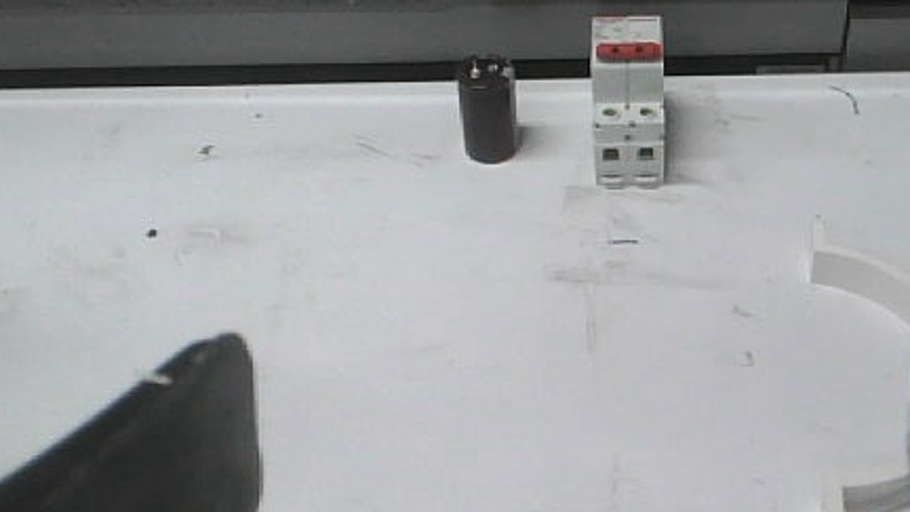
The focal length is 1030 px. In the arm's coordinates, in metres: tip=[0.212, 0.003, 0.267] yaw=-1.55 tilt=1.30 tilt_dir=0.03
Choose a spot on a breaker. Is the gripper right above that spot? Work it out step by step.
Breaker: at (624, 64)
Going straight down, the gripper lands: below the image
Offset right in the image ≈ 0.008 m
Offset up in the image ≈ 0.342 m
Image right, in the arm's axes = (cos(yaw), sin(yaw)) = (cos(-1.55), sin(-1.55)) = (0.021, -1.000)
Image up, in the arm's axes = (-sin(yaw), cos(yaw)) = (1.000, 0.021)
Move = offset right × image right + offset up × image up = 0.008 × (0.021, -1.000) + 0.342 × (1.000, 0.021) = (0.342, -0.001) m
Goal = tip + move = (0.212, 0.003) + (0.342, -0.001) = (0.554, 0.002) m
Distance to move = √(0.342² + (-0.001)²) = 0.342 m
Lined up (within 0.02 m)? 0.342 ≥ 0.02, so no
